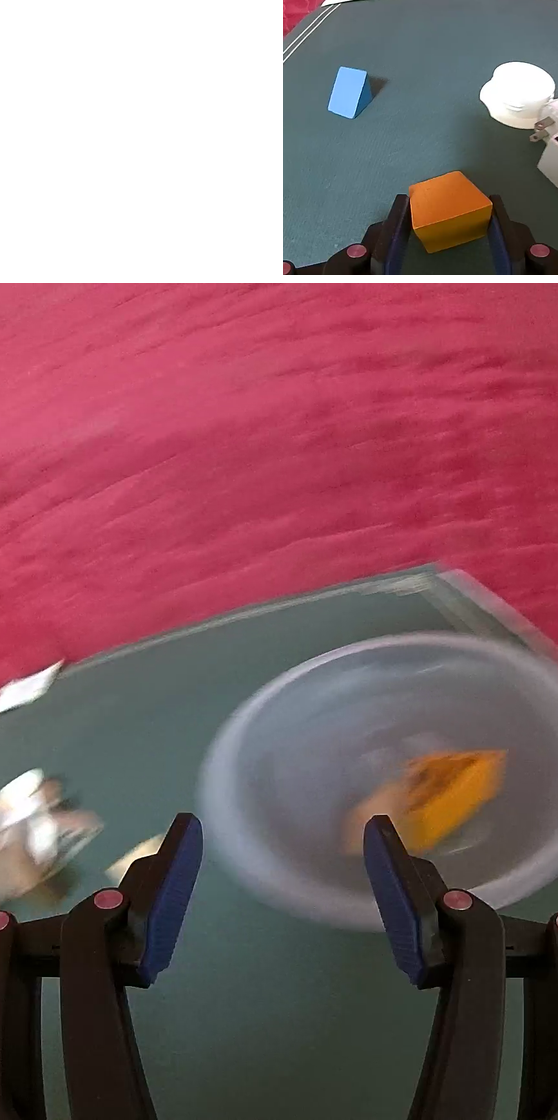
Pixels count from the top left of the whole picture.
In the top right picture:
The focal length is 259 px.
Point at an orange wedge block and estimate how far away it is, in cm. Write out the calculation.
Location: (447, 209)
Edge pixels: (411, 222), (488, 198)
Size in pixels = sqrt((488 - 411)**2 + (222 - 198)**2) = 81 px
Actual size ~ 3.3 cm
Depth = focal length * actual size / size in pixels = 259 * 3.3 / 81 = 10.6 cm
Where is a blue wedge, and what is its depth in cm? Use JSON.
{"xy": [349, 92], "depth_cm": 19.0}
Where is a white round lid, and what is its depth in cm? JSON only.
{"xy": [519, 95], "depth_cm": 18.1}
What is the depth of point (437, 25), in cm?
30.7
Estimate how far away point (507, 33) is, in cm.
29.8
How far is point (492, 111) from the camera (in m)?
0.196
